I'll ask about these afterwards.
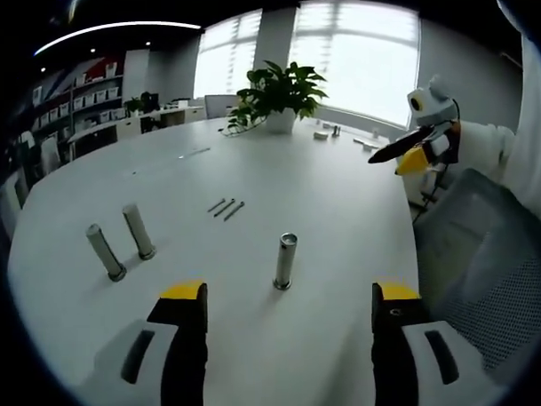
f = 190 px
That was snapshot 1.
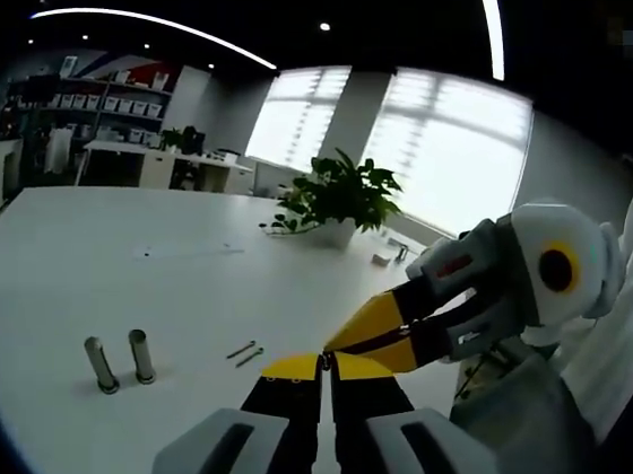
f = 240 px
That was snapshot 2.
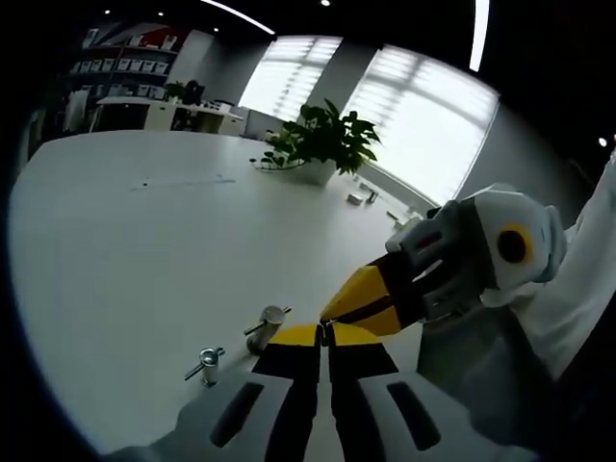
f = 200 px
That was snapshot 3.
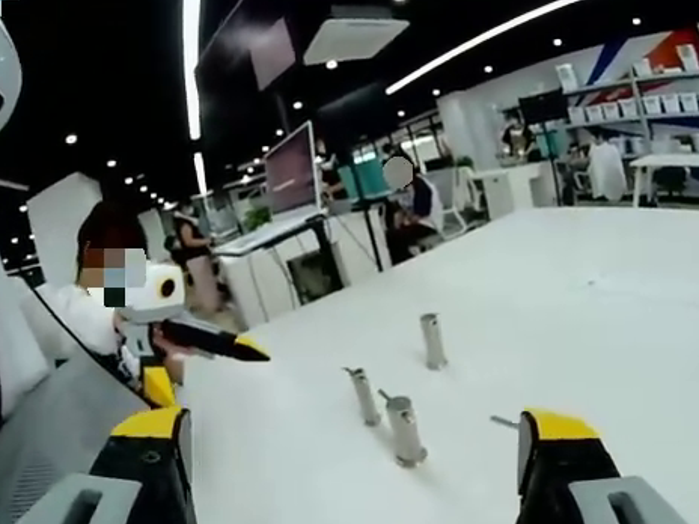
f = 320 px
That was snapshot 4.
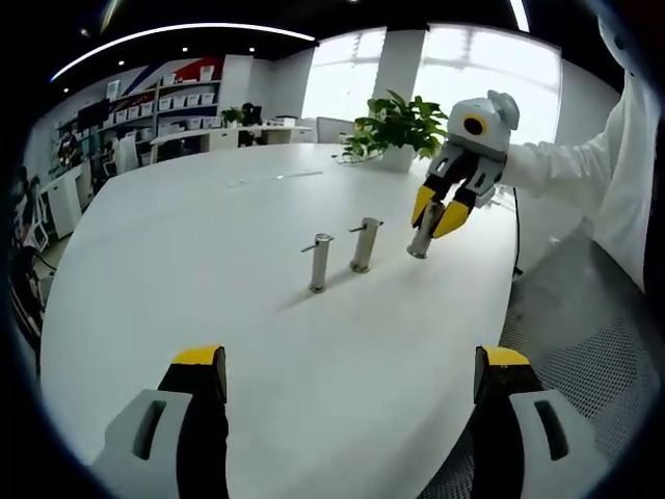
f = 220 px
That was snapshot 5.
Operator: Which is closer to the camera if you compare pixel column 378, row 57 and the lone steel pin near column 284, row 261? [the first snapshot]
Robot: The lone steel pin near column 284, row 261.
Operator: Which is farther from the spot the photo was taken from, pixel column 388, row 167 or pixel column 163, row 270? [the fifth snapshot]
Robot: Pixel column 388, row 167 is further.
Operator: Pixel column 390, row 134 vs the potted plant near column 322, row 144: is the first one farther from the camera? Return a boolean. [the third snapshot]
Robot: True
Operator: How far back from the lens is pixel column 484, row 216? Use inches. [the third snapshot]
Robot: Looks like 4.1 in.
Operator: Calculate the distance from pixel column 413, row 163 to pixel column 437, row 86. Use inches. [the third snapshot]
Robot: I get 45.1 in.
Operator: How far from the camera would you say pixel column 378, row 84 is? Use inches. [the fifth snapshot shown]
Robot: 95.0 in from the camera.
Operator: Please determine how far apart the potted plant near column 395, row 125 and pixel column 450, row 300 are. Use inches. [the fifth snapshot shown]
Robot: Close to 31.8 in.
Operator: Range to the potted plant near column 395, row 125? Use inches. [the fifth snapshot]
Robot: That's 31.2 in.
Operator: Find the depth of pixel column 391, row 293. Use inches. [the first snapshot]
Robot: Roughly 3.3 in.
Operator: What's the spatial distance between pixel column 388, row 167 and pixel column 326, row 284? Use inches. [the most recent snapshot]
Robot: approx 31.5 in
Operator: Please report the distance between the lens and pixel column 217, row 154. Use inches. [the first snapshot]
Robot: I'd say 20.2 in.
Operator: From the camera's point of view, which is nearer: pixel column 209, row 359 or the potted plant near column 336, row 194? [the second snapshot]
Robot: That's pixel column 209, row 359.
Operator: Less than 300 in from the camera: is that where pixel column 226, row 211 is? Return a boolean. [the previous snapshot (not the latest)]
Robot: True
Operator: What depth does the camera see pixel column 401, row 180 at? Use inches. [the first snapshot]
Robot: Depth: 19.4 in.
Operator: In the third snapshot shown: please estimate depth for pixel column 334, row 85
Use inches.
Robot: Depth: 92.2 in.
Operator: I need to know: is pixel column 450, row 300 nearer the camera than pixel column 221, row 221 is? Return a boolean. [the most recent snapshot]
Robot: True
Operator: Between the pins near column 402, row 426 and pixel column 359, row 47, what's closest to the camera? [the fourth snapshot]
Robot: the pins near column 402, row 426
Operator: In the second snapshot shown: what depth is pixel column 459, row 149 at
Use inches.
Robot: 81.3 in from the camera.
